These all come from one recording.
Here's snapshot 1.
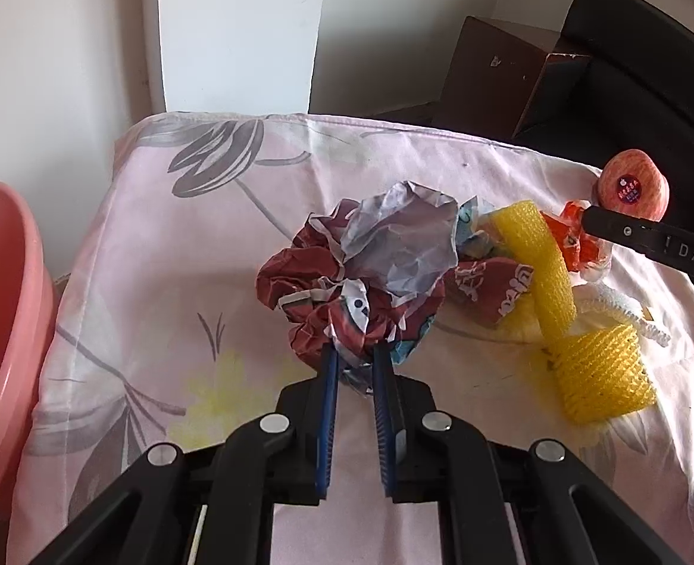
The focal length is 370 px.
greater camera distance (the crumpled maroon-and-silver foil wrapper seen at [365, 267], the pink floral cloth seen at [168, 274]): pink floral cloth
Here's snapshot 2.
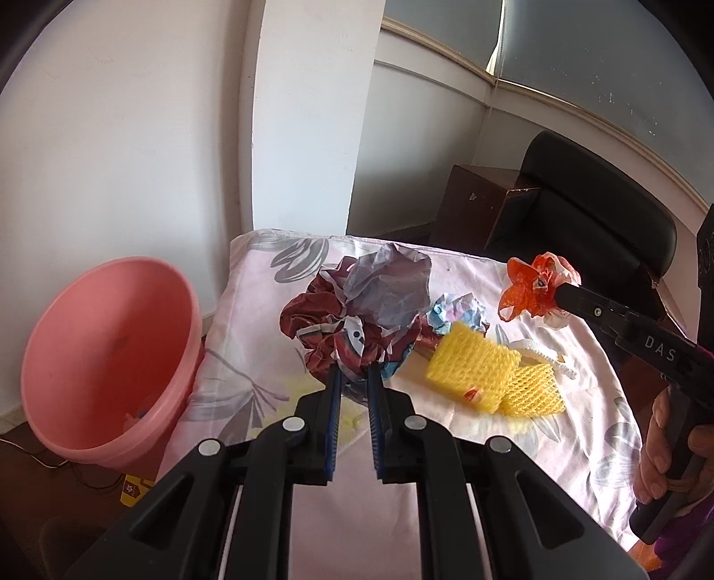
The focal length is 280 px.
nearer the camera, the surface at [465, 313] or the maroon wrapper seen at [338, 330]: maroon wrapper seen at [338, 330]
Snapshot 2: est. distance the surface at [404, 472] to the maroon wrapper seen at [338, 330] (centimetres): 7
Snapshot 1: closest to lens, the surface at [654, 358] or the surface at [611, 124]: surface at [654, 358]
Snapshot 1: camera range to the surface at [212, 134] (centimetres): 24
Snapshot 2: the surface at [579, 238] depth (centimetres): 78
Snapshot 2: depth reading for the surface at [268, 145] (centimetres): 46
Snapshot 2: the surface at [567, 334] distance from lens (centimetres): 31
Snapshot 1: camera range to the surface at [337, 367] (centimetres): 11
